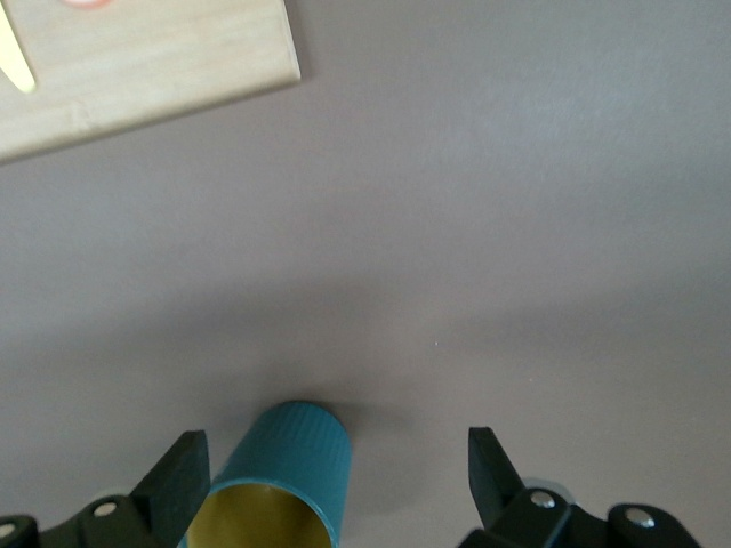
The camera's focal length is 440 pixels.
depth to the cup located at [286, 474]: 23 cm
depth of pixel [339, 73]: 28 cm
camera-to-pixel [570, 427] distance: 30 cm
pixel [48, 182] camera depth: 30 cm
